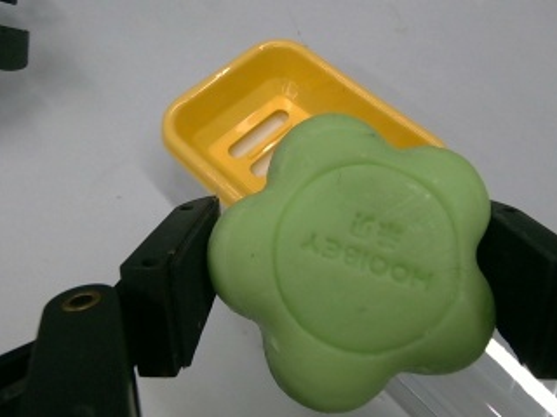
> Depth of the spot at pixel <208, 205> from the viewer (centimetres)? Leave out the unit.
9.3
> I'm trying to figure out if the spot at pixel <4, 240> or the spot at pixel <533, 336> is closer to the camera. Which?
spot at pixel <533, 336>
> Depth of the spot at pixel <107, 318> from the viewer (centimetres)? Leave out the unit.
6.3
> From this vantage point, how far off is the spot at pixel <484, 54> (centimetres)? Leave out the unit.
24.8
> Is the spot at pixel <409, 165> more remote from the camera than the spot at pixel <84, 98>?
No
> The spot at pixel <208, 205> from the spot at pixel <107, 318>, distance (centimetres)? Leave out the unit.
3.7
